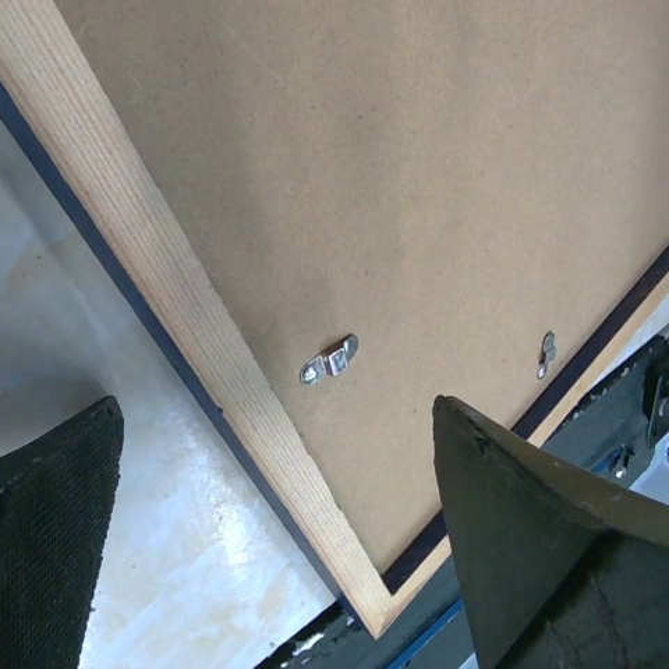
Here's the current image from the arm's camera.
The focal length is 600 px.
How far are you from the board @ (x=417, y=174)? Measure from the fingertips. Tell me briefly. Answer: Around 8.8 centimetres to the board @ (x=417, y=174).
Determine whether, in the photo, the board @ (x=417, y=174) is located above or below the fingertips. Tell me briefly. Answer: The board @ (x=417, y=174) appears above the fingertips in the photo.
